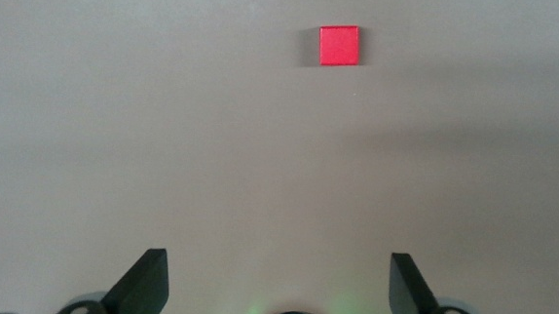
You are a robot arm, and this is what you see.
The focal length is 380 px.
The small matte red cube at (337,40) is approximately 1.9 in in width.
